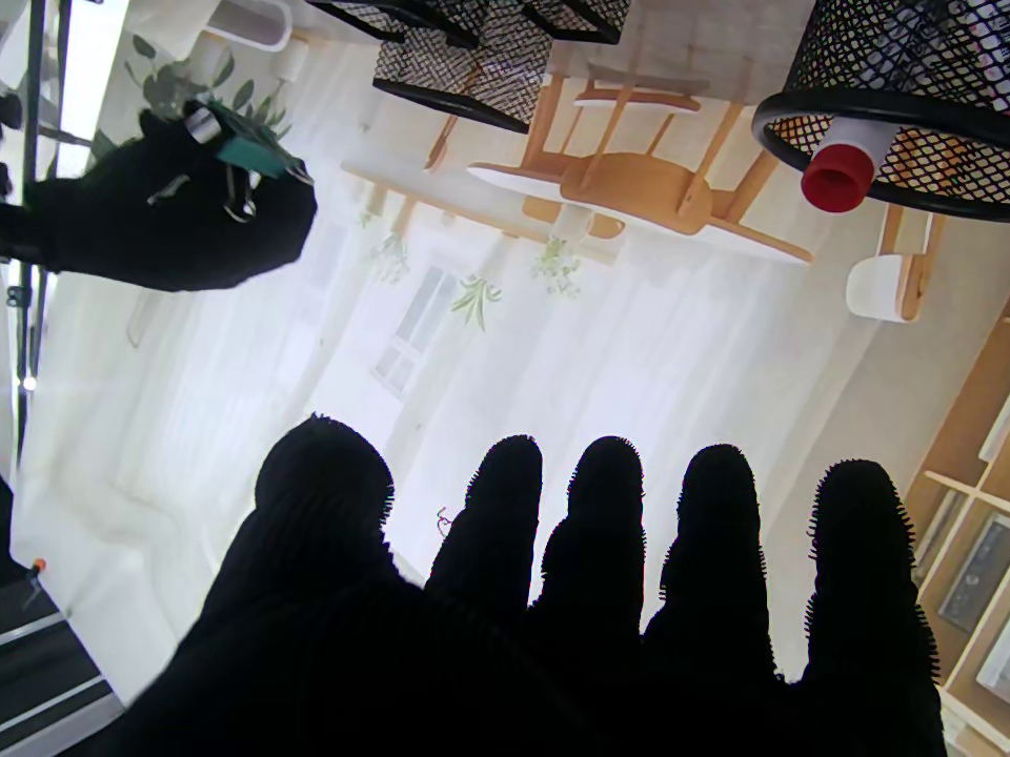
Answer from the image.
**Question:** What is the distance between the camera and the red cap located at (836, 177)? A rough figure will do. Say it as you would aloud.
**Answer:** Thirteen centimetres.

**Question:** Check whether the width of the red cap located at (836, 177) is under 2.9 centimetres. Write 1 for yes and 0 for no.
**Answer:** 1

